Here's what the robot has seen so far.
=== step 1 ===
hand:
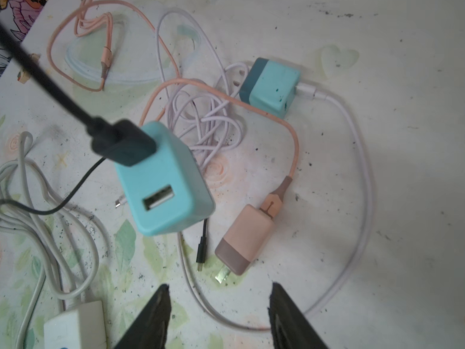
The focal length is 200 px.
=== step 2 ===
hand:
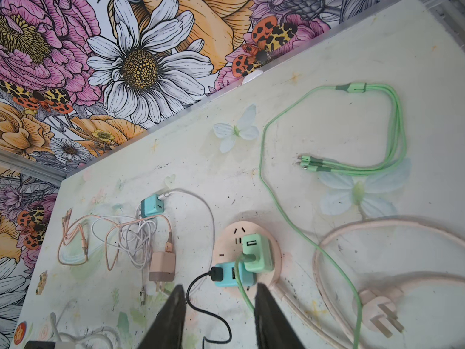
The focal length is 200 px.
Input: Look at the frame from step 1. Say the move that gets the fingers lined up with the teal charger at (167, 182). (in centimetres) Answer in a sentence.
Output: It needs 2 cm left and 5 cm up.
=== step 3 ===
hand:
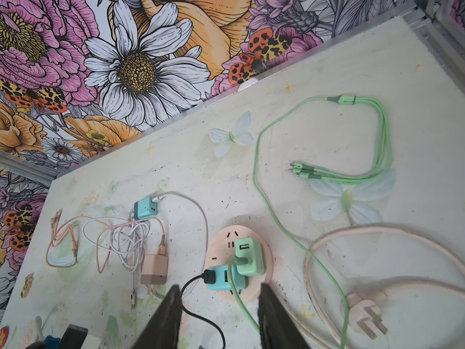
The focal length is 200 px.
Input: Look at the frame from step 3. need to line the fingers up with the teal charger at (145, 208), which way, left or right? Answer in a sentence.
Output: Pretty sure it's left.
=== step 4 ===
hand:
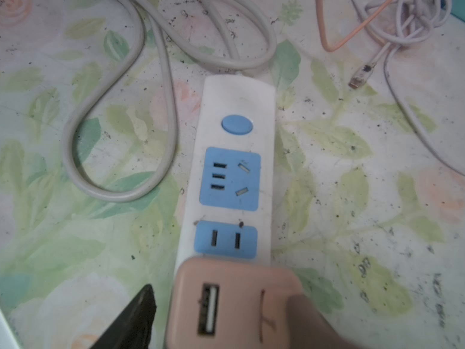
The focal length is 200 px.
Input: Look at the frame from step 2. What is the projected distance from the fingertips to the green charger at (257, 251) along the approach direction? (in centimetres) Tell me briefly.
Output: Roughly 12 cm.
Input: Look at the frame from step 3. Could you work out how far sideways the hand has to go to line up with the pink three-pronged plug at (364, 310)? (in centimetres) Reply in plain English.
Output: 17 cm right to line up with the pink three-pronged plug at (364, 310).
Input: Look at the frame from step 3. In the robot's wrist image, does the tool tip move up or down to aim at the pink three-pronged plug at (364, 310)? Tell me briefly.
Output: In the picture, down.
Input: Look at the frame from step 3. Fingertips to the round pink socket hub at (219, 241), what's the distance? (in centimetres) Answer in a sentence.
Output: That's about 23 cm.
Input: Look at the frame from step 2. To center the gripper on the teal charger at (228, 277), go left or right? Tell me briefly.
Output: Right, as far as I can tell.
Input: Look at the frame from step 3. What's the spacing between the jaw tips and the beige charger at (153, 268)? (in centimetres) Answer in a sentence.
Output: I'd put it at 30 cm.
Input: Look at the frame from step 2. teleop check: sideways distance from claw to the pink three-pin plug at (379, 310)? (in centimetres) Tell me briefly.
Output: 18 cm right, approximately.
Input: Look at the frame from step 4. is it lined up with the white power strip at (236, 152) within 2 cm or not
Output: No
